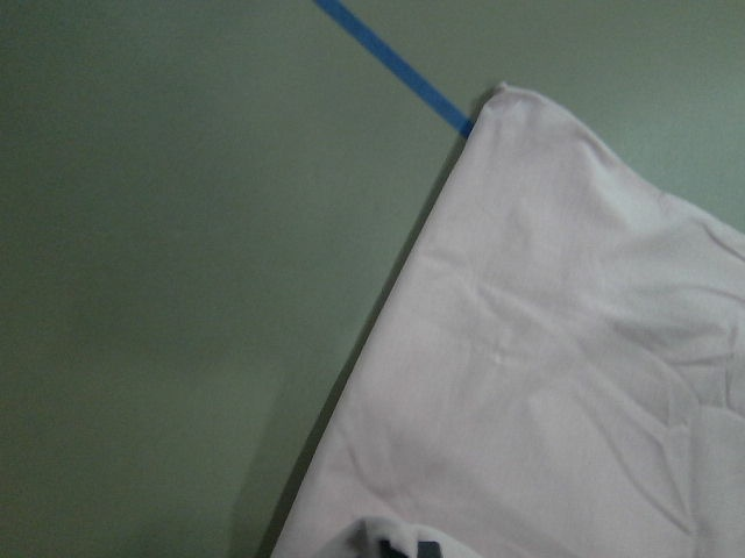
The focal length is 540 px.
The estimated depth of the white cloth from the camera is 10.8 in.
